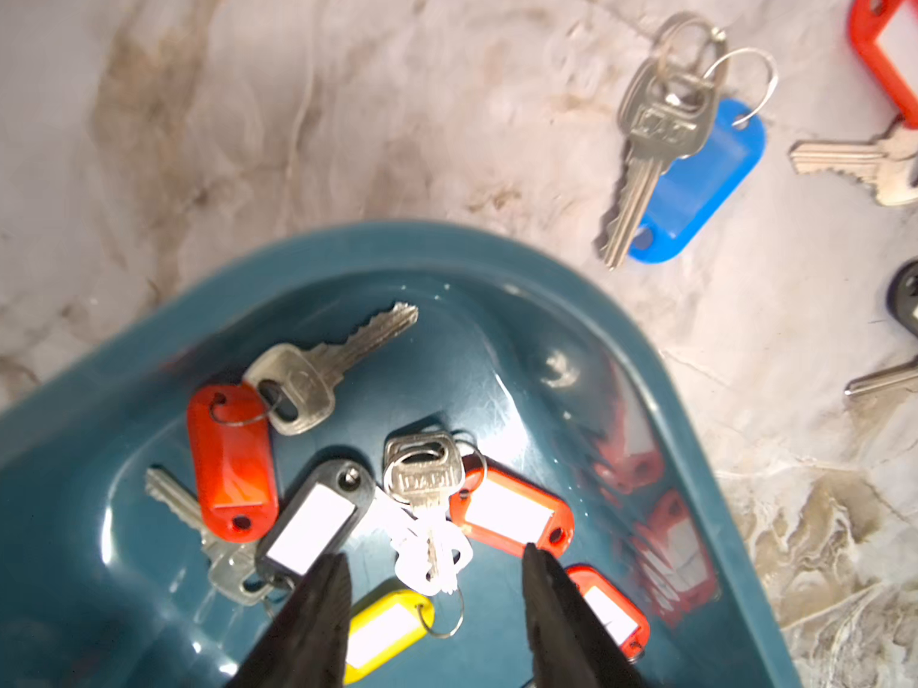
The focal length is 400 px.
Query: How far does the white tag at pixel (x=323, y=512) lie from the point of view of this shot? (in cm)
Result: 12.1 centimetres
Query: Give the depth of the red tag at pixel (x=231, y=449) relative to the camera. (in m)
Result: 0.112 metres
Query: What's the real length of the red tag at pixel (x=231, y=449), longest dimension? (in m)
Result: 0.045 metres
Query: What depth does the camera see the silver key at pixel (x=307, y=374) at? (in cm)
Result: 11.5 centimetres
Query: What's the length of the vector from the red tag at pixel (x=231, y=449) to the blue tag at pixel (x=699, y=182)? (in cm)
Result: 14.9 centimetres
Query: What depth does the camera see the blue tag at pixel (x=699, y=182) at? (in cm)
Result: 11.4 centimetres
